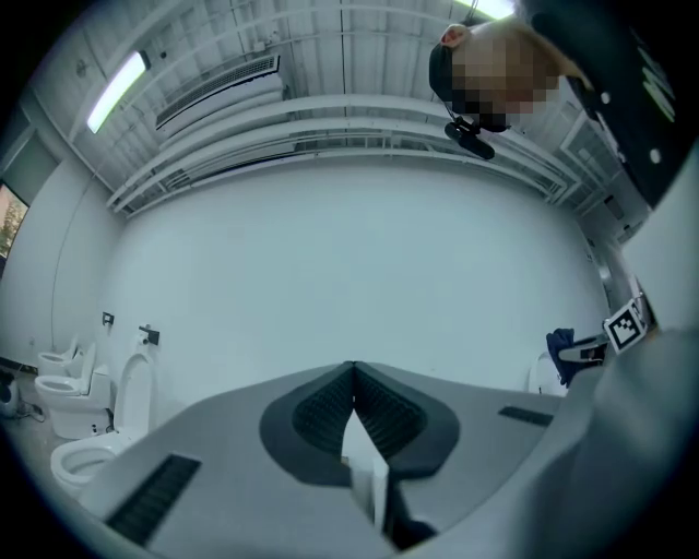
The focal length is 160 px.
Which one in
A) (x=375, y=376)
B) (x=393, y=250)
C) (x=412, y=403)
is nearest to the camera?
(x=412, y=403)

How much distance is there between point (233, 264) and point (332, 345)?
73.3 cm

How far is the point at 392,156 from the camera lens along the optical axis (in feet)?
3.85

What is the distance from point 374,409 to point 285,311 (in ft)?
2.40

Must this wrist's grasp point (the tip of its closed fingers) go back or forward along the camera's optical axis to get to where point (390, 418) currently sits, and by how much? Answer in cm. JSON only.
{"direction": "back", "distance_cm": 4.2}

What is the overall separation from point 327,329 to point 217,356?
592 mm

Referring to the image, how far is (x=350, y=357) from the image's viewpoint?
0.66 m

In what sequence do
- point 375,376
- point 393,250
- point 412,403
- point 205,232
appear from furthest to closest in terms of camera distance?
point 205,232
point 393,250
point 375,376
point 412,403

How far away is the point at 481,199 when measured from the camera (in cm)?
99.0

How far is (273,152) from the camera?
1.11m

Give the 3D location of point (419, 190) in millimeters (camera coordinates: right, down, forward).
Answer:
(496, -629, 1015)

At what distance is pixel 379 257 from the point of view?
2.708 ft

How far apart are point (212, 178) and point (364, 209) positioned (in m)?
1.43

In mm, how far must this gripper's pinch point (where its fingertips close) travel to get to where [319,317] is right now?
640

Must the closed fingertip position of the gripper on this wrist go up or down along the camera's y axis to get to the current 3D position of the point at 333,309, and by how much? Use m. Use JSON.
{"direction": "down", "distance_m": 0.078}

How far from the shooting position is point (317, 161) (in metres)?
1.19

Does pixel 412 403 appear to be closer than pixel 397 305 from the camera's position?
Yes

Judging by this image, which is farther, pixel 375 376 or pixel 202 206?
pixel 202 206

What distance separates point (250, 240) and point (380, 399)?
108.0 cm

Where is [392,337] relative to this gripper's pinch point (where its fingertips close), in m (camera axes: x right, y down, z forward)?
(0.182, 0.195, 0.568)

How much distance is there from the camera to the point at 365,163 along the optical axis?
1.15 m

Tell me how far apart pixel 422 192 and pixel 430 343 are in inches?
37.84

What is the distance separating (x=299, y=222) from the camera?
0.94 meters

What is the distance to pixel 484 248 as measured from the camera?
82.7cm

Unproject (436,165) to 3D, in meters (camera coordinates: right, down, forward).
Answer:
(0.749, -0.987, 1.147)

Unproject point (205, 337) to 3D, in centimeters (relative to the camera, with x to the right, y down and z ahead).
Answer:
(-76.5, 30.9, 69.7)
